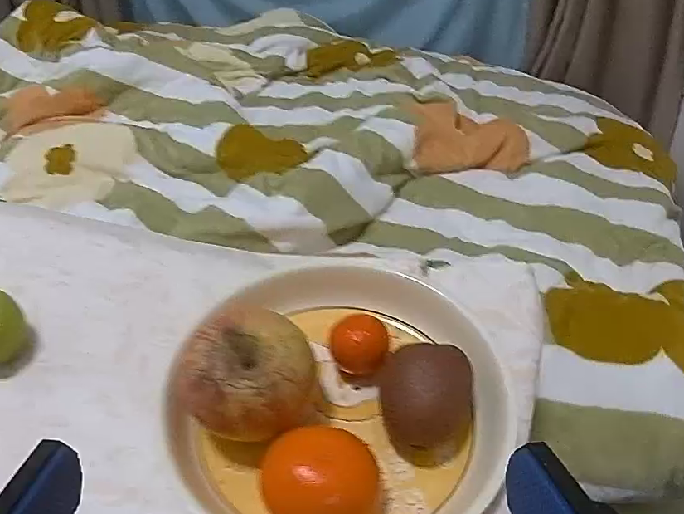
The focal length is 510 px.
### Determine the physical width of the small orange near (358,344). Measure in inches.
Approximately 1.4 in.

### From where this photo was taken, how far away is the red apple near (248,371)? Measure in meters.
Approximately 0.246 m.

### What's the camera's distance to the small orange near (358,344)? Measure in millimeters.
Approximately 291 mm.

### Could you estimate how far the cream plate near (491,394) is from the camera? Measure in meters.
Approximately 0.270 m.

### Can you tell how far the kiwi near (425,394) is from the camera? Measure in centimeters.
Approximately 25.4 cm.

